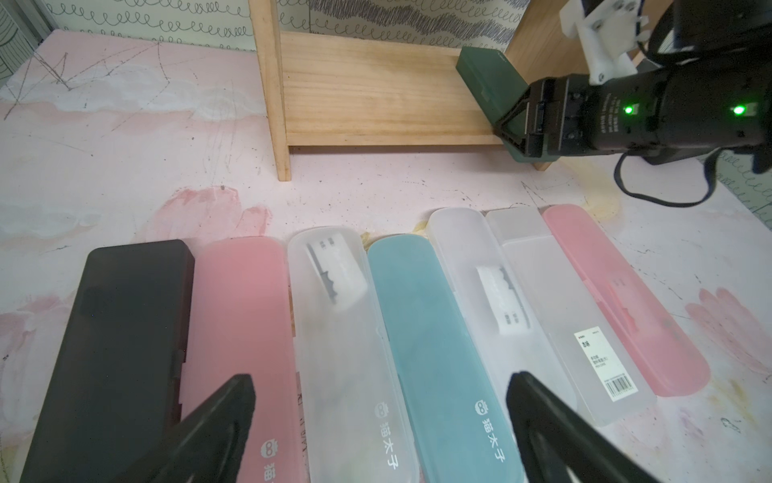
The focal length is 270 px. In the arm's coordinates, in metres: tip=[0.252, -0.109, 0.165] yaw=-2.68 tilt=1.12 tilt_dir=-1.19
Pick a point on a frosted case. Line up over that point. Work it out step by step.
Frosted case: at (358, 426)
Where the gripper would land: (352, 421)
Error right in the picture ≈ 0.005 m
Error up in the picture ≈ -0.004 m
Picture right, in the arm's axes = (cos(yaw), sin(yaw)) = (cos(-2.68), sin(-2.68)) = (-0.895, -0.445)
Picture up, in the arm's axes = (-sin(yaw), cos(yaw)) = (0.445, -0.895)
Move = error right × picture right + error up × picture up = 0.005 × (-0.895, -0.445) + (-0.004) × (0.445, -0.895) = (-0.006, 0.001) m
New position = tip + move = (0.252, -0.109) + (-0.006, 0.001) = (0.246, -0.108) m
Distance to move = √((-0.006)² + 0.001²) = 0.006 m
Already lined up (within 0.02 m)? 0.006 < 0.02, so yes
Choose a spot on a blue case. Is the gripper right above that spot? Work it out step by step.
Blue case: at (462, 430)
Where the gripper would land: (352, 421)
Error right in the picture ≈ 0.087 m
Error up in the picture ≈ -0.005 m
Picture right, in the arm's axes = (cos(yaw), sin(yaw)) = (cos(-2.68), sin(-2.68)) = (-0.895, -0.445)
Picture up, in the arm's axes = (-sin(yaw), cos(yaw)) = (0.445, -0.895)
Move = error right × picture right + error up × picture up = 0.087 × (-0.895, -0.445) + (-0.005) × (0.445, -0.895) = (-0.080, -0.034) m
New position = tip + move = (0.252, -0.109) + (-0.080, -0.034) = (0.172, -0.143) m
Distance to move = √((-0.080)² + (-0.034)²) = 0.087 m
Lined up (within 0.02 m)? 0.087 ≥ 0.02, so no
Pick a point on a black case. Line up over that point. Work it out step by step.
Black case: at (111, 406)
Where the gripper would land: (352, 421)
Error right in the picture ≈ -0.157 m
Error up in the picture ≈ 0.005 m
Picture right, in the arm's axes = (cos(yaw), sin(yaw)) = (cos(-2.68), sin(-2.68)) = (-0.895, -0.445)
Picture up, in the arm's axes = (-sin(yaw), cos(yaw)) = (0.445, -0.895)
Move = error right × picture right + error up × picture up = -0.157 × (-0.895, -0.445) + 0.005 × (0.445, -0.895) = (0.143, 0.065) m
New position = tip + move = (0.252, -0.109) + (0.143, 0.065) = (0.395, -0.044) m
Distance to move = √(0.143² + 0.065²) = 0.157 m
Already lined up (within 0.02 m)? 0.157 ≥ 0.02, so no
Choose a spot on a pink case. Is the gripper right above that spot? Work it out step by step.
Pink case: at (671, 363)
Where the gripper would land: (352, 421)
Error right in the picture ≈ 0.326 m
Error up in the picture ≈ 0.049 m
Picture right, in the arm's axes = (cos(yaw), sin(yaw)) = (cos(-2.68), sin(-2.68)) = (-0.895, -0.445)
Picture up, in the arm's axes = (-sin(yaw), cos(yaw)) = (0.445, -0.895)
Move = error right × picture right + error up × picture up = 0.326 × (-0.895, -0.445) + 0.049 × (0.445, -0.895) = (-0.270, -0.189) m
New position = tip + move = (0.252, -0.109) + (-0.270, -0.189) = (-0.018, -0.298) m
Distance to move = √((-0.270)² + (-0.189)²) = 0.330 m
Lined up (within 0.02 m)? 0.330 ≥ 0.02, so no
